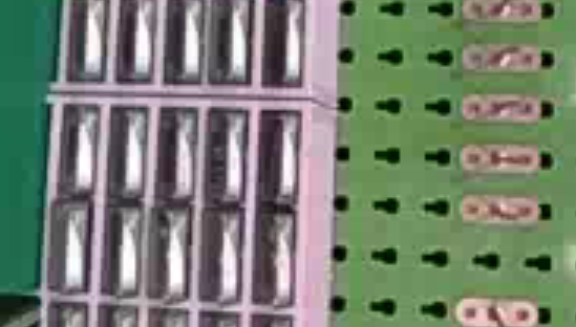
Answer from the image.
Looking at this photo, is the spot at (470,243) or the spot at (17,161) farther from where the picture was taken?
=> The spot at (470,243)
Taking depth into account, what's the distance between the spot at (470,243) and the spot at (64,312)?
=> 14.7 inches
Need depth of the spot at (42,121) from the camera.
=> 23.1 inches
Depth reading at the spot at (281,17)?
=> 21.7 inches
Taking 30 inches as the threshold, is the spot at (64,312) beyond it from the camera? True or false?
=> False
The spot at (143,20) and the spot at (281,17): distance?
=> 4.6 inches
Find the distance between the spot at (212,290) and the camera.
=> 22.2 inches
